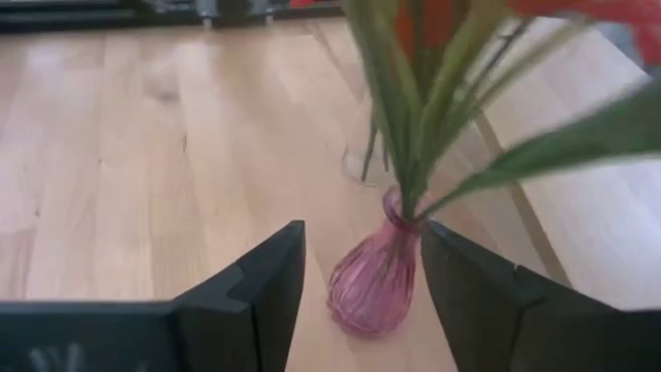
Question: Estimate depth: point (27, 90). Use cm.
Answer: Around 41.5 cm

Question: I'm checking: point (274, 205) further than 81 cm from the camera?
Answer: No

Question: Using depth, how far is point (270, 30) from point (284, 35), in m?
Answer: Around 0.028 m

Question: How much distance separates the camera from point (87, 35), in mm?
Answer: Around 505 mm

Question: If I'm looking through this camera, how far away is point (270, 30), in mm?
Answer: Around 579 mm

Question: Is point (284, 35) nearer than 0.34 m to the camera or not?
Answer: No

